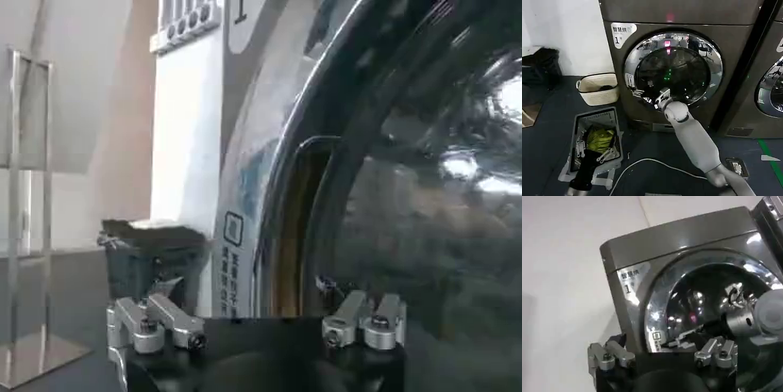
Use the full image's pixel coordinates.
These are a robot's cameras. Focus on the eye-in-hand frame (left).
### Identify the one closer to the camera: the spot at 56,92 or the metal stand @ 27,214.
The spot at 56,92.

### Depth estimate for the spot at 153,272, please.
Roughly 57.6 inches.

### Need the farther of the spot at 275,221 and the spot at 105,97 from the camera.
The spot at 105,97.

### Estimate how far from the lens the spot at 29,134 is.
Roughly 45.6 inches.

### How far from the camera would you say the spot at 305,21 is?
Roughly 9.2 inches.

